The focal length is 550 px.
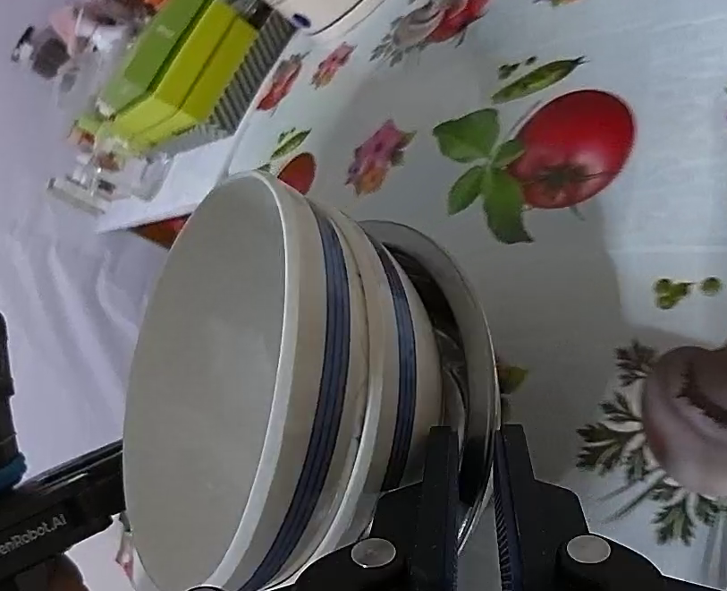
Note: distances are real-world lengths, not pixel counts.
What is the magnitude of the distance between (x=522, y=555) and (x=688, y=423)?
11.3 cm

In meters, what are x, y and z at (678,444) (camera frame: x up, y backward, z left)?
(-0.050, -0.154, -0.101)

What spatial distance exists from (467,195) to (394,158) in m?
0.078

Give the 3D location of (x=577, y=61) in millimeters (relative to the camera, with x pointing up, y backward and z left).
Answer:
(123, -251, -106)

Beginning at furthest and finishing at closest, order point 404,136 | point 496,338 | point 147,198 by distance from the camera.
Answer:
1. point 147,198
2. point 404,136
3. point 496,338

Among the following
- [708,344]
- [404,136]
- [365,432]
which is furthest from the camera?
[404,136]

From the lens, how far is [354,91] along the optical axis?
414mm

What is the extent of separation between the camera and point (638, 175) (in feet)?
0.660

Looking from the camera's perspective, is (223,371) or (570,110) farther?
(570,110)

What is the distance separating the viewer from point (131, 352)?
1.228 meters

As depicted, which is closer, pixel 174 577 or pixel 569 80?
pixel 174 577

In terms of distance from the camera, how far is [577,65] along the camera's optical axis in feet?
0.818

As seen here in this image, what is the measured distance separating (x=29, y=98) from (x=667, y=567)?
4.361 ft

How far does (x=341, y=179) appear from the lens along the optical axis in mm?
374

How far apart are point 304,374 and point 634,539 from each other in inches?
5.14

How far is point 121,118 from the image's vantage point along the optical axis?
72.6 centimetres

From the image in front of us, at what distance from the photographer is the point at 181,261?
17.7 centimetres

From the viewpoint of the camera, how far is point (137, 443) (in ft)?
0.563

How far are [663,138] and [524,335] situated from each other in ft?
0.337

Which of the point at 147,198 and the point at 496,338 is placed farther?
the point at 147,198

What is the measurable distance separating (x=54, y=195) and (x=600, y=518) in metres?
1.233

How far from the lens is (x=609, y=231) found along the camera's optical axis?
0.667ft

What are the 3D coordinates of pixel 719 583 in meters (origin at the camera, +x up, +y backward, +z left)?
(-0.090, -0.125, -0.105)
